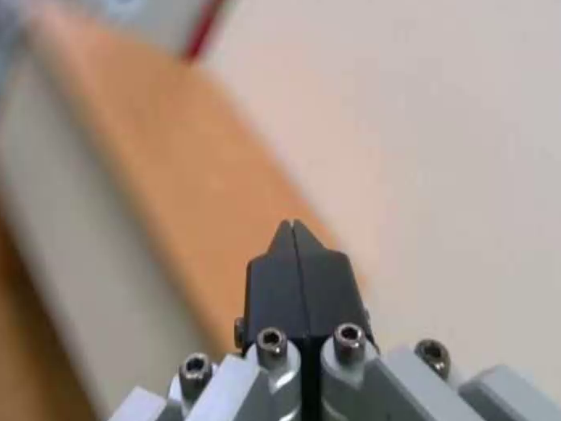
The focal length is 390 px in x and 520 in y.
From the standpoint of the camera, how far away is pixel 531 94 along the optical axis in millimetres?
493

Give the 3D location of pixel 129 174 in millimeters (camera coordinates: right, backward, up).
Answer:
(-137, -353, 25)

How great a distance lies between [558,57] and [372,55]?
0.224m

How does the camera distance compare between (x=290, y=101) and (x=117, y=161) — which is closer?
(x=117, y=161)

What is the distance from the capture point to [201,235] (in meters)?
0.368

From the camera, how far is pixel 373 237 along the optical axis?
23.14 inches

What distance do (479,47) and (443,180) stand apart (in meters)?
0.136

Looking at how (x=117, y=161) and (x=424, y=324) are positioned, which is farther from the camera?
(x=424, y=324)

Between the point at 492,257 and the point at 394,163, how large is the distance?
0.156 meters

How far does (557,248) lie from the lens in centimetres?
49.0

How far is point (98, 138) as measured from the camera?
1.212 feet

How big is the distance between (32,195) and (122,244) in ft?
0.498

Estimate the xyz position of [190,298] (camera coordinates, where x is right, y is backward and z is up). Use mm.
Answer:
(-73, -318, -54)

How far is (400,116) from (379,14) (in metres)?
0.116

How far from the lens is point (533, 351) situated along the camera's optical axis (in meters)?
0.506

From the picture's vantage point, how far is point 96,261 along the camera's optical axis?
0.378 m

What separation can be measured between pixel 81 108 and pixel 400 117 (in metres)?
0.410

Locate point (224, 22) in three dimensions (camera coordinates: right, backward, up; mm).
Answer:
(-99, -683, 247)

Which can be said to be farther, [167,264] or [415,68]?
[415,68]

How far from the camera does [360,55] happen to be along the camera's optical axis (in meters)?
0.582

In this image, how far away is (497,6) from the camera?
0.505 meters
